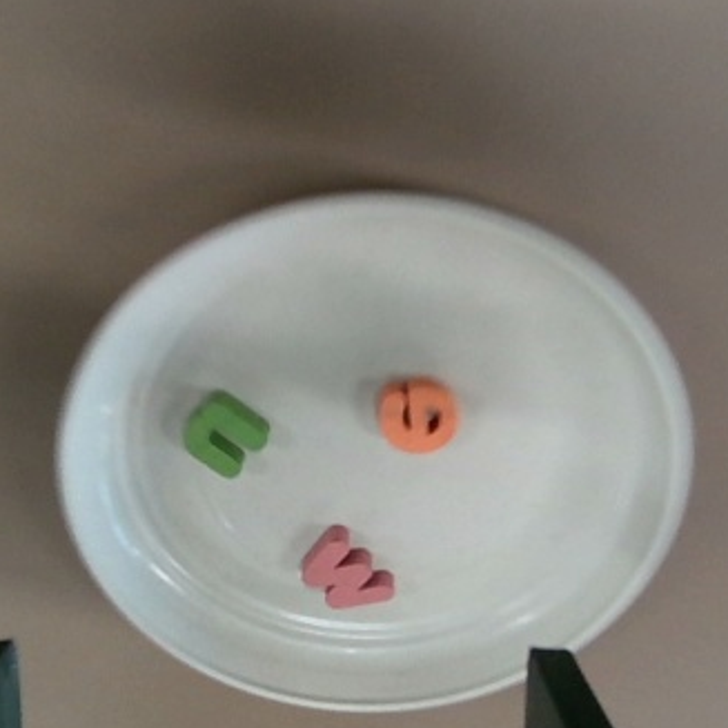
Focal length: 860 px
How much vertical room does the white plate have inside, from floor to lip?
2 cm
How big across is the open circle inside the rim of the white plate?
19 cm
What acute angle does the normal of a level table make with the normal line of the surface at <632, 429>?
32 degrees
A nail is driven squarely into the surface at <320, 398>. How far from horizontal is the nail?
89 degrees
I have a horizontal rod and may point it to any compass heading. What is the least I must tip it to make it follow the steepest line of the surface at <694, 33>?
0 degrees
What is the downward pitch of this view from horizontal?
63 degrees
